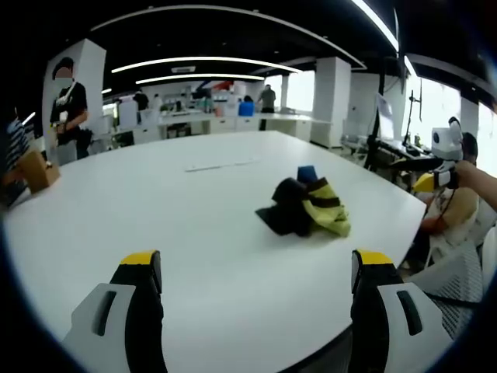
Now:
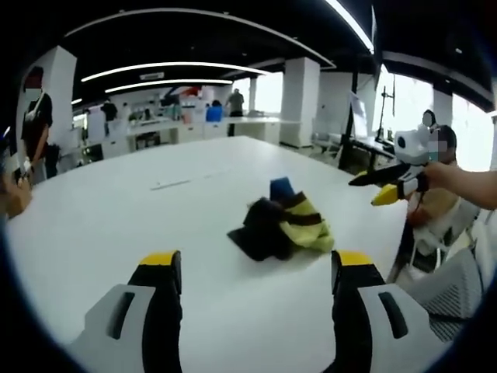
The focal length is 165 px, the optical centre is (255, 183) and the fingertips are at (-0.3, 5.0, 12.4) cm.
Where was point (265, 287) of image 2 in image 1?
[284, 258]
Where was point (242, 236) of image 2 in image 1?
[269, 213]
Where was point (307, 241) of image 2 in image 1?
[326, 221]
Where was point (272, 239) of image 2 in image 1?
[295, 217]
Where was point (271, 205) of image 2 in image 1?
[297, 185]
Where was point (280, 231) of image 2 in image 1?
[303, 208]
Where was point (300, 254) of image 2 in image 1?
[318, 233]
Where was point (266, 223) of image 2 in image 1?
[291, 200]
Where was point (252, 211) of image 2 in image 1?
[280, 188]
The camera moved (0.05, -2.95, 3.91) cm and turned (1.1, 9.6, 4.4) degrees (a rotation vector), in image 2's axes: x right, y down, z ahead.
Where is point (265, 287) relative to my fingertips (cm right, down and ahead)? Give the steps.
Match in image 1: (284, 258)
Lens distortion: too large to triangulate
Depth by eye ≈ 20.9 cm
Right of the camera ≈ 1.5 cm
Down from the camera ≈ 15.4 cm
Offset = (right, down, depth) - fingertips = (1.5, 15.4, 20.9) - (-0.3, 5.0, 12.4) = (1.8, 10.4, 8.5) cm
Is that point where the fingertips would close? no
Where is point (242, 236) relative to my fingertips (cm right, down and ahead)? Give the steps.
Match in image 1: (269, 213)
Lens distortion: small
With the camera's turn undone = (269, 213) rotated by (-1.1, -9.6, -4.4) degrees = (244, 216)
Disparity in y = 216 - 236 = -20 px
Pixels from centre = 216 - 183 = 33 px
Depth = (focal length * move down - pixels from centre * move ahead) / disparity = (165 * (-2.95) - 33 * 3.91) / (-20) = (-486.75 - 129.03) / (-20) = -615.78 / (-20) = 30.8 cm
Right of the camera ≈ -2.4 cm
Down from the camera ≈ 10.4 cm
Offset = (right, down, depth) - fingertips = (-2.4, 10.4, 30.8) - (-0.3, 5.0, 12.4) = (-2.1, 5.4, 18.4) cm
Is that point where the fingertips would close? no
